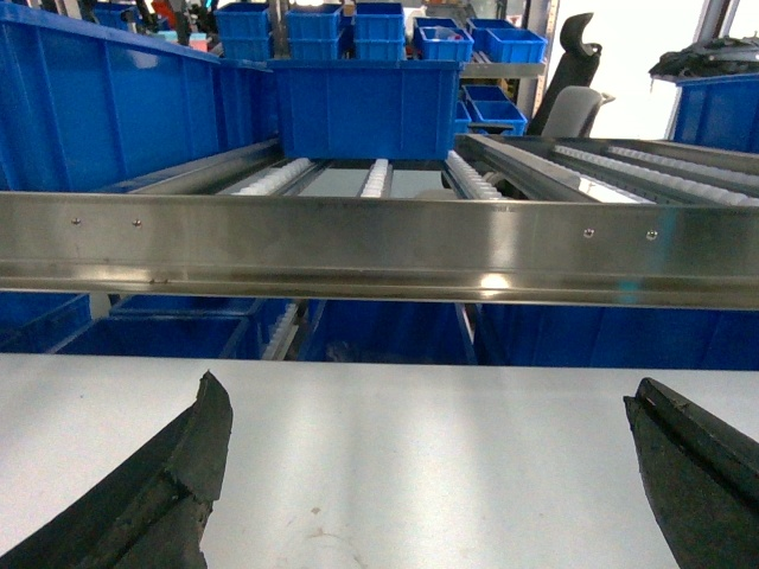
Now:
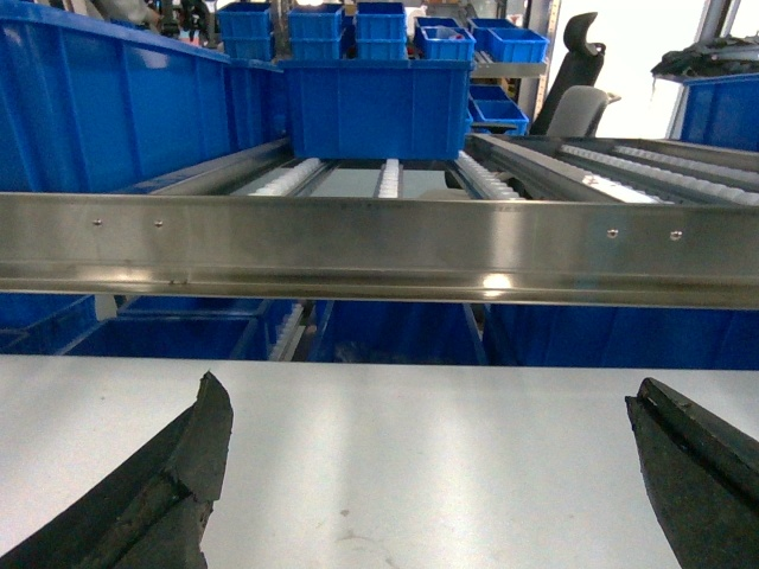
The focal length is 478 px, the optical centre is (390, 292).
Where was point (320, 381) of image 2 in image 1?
[300, 379]
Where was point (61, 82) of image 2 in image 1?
[39, 81]
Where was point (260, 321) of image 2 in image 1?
[251, 321]
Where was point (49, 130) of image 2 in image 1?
[27, 130]
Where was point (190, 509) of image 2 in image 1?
on the gripper
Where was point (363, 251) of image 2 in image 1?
[340, 251]
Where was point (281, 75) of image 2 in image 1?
[272, 75]
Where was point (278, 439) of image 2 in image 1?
[254, 437]
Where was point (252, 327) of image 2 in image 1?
[243, 327]
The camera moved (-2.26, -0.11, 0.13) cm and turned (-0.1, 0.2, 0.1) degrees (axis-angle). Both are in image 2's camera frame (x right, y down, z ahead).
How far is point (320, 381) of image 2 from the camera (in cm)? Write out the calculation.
Same point in image 1: (300, 379)
Lens distortion: small
Without the rotation = (300, 379) rotated by (0.1, -0.2, -0.1) degrees = (298, 378)
Shift in x = 298 - 320 = -22 px
Pixels from centre = 298 - 390 = -92 px
Depth = (focal length * move right - pixels from centre * move ahead) / shift = (478 * (-2.26) - (-92) * 0.13) / (-22) = (-1080.28 - (-11.96)) / (-22) = -1068.32 / (-22) = 48.6 cm
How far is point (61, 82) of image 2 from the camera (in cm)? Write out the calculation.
Same point in image 1: (39, 81)
Lens distortion: small
Without the rotation = (39, 81) rotated by (0.1, -0.2, -0.1) degrees = (36, 80)
Shift in x = 36 - 61 = -25 px
Pixels from centre = 36 - 390 = -354 px
Depth = (focal length * move right - pixels from centre * move ahead) / shift = (478 * (-2.26) - (-354) * 0.13) / (-25) = (-1080.28 - (-46.02)) / (-25) = -1034.26 / (-25) = 41.4 cm
